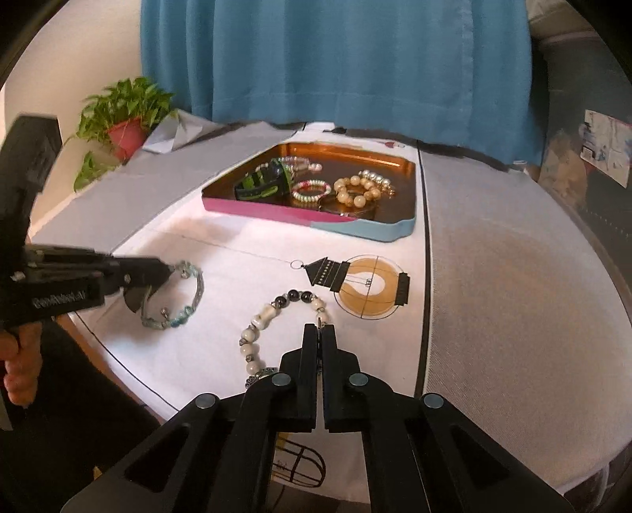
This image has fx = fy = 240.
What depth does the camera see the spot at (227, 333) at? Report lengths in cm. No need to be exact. roughly 14 cm
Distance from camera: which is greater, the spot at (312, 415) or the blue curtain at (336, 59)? the blue curtain at (336, 59)
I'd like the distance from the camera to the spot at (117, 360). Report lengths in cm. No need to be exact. roughly 12 cm
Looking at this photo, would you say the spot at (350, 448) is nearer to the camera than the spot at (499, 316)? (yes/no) yes
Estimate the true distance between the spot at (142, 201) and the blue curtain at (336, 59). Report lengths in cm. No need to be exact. roughly 56 cm
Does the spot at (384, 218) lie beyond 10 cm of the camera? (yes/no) yes
